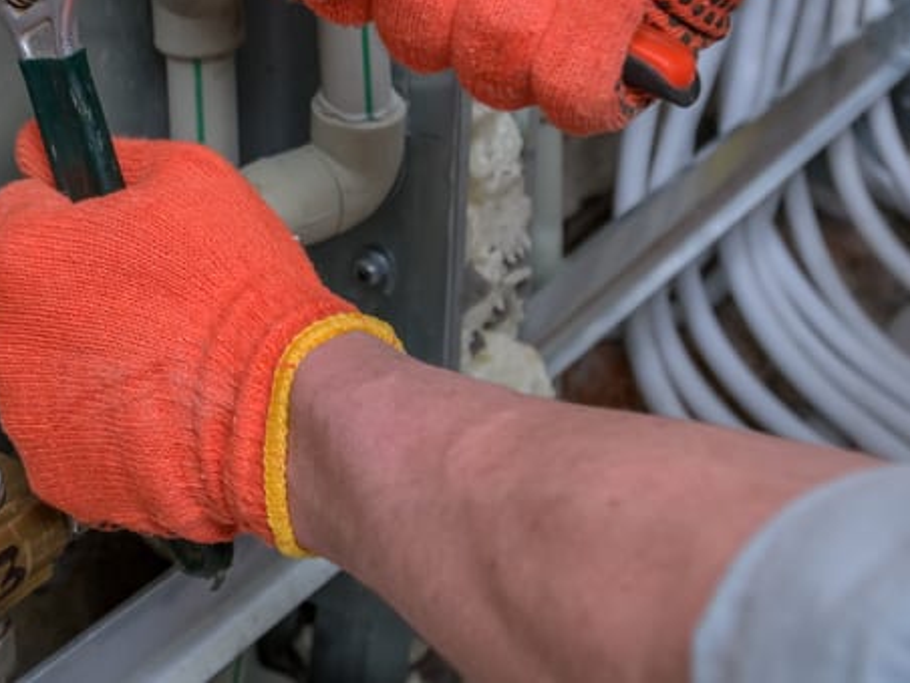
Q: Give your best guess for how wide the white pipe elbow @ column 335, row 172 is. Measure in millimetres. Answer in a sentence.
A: A grasp on the white pipe elbow @ column 335, row 172 requires a jaw opening of about 46 millimetres.
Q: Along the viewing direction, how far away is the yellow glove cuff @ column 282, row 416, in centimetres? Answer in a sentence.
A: The range from the camera to the yellow glove cuff @ column 282, row 416 is 76.0 centimetres.
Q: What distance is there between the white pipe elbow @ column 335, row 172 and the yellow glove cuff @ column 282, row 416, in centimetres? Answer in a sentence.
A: As the crow flies, the white pipe elbow @ column 335, row 172 to the yellow glove cuff @ column 282, row 416 is 21.3 centimetres.
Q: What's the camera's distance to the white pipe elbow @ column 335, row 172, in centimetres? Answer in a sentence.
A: The depth of the white pipe elbow @ column 335, row 172 is 96.4 centimetres.
